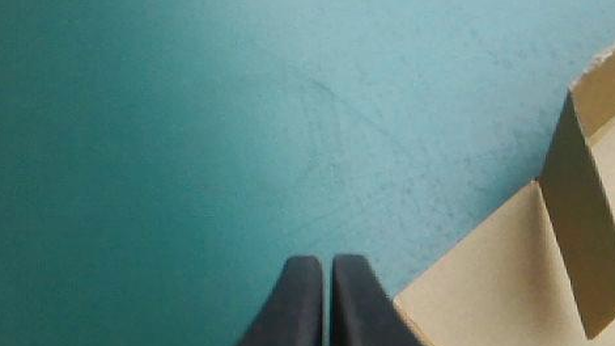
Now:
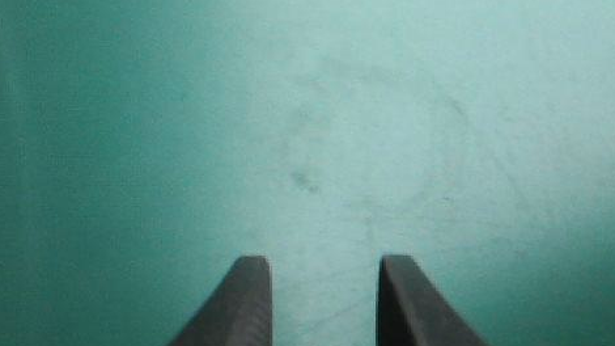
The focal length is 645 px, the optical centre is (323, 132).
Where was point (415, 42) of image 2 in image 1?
[274, 46]
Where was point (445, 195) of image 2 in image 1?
[329, 163]
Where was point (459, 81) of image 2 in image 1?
[320, 65]
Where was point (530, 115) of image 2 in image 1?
[388, 73]
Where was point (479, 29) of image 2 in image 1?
[327, 17]
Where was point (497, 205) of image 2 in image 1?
[377, 156]
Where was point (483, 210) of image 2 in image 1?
[365, 164]
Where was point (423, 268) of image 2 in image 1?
[324, 228]
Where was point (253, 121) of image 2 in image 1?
[151, 154]
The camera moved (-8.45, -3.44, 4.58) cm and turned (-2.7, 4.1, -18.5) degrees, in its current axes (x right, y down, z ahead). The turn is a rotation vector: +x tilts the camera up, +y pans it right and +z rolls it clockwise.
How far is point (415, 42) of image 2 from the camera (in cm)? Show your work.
Same point in image 1: (274, 46)
Lens distortion: small
Corrected for the turn = (274, 46) rotated by (2.7, -4.1, 18.5) degrees = (263, -4)
Parallax in x = 263 − 415 = -152 px
Pixels from centre = 263 − 323 = -60 px
Depth = (focal length × move right − pixels from centre × move ahead) / parallax = (645 × (-8.45) − (-60) × 4.58) / (-152) = (-5450.25 − (-274.8)) / (-152) = -5175.45 / (-152) = 34.0 cm
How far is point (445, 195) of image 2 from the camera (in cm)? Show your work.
Same point in image 1: (329, 163)
Lens distortion: small
Corrected for the turn = (329, 163) rotated by (2.7, -4.1, 18.5) degrees = (278, 126)
Parallax in x = 278 − 445 = -167 px
Pixels from centre = 278 − 323 = -45 px
Depth = (focal length × move right − pixels from centre × move ahead) / parallax = (645 × (-8.45) − (-45) × 4.58) / (-167) = (-5450.25 − (-206.1)) / (-167) = -5244.15 / (-167) = 31.4 cm
